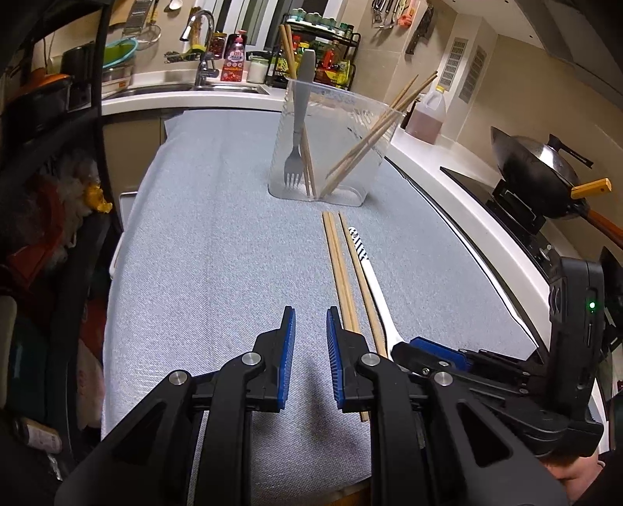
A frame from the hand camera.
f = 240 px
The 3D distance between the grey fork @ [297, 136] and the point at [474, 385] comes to 29.2 centimetres.
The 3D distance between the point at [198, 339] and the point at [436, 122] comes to 100.3 centimetres.
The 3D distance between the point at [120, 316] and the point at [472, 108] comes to 128.2 centimetres.
